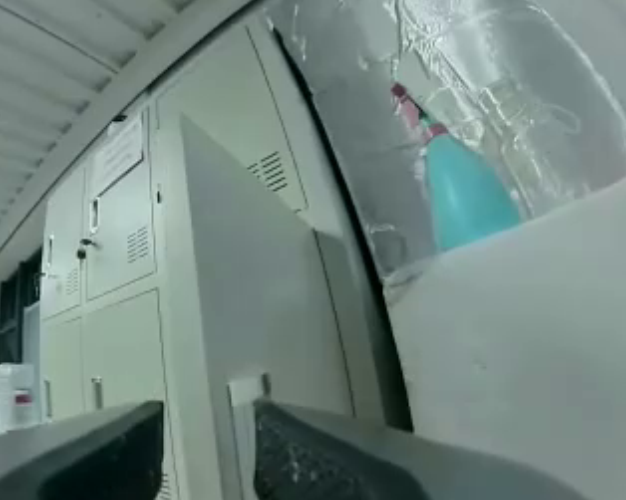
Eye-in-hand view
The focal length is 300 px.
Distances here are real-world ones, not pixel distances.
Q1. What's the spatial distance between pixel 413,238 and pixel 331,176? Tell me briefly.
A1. Somewhere around 138 mm.

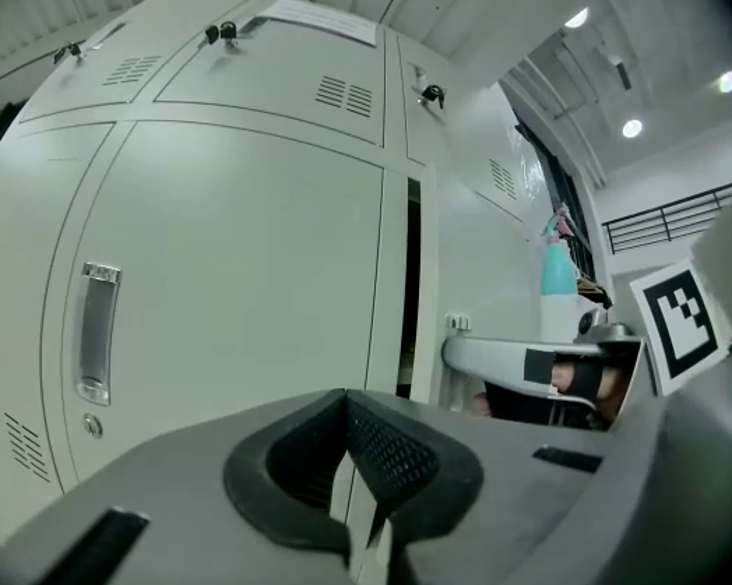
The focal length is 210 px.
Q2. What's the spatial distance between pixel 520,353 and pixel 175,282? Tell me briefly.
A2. Somewhere around 231 mm.

